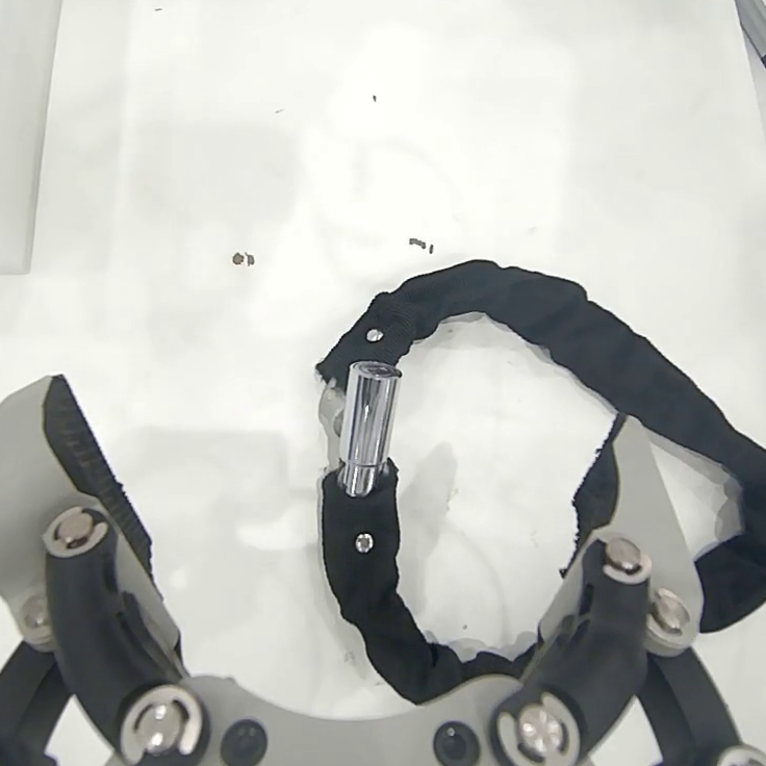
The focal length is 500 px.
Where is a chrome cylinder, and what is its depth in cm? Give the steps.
Position in the image: (368, 410)
Endpoints: (355, 496), (376, 362)
Apparent span = √((376 − 355)² + (496 − 362)²) = 136 px
True span ≈ 5.0 cm
Distance from the camera = focal length × true span ÷ apparent span = 500 × 5.0 ÷ 136 = 18.4 cm
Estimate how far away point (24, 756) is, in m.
0.07
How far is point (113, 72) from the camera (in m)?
0.22
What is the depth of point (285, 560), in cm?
20.1
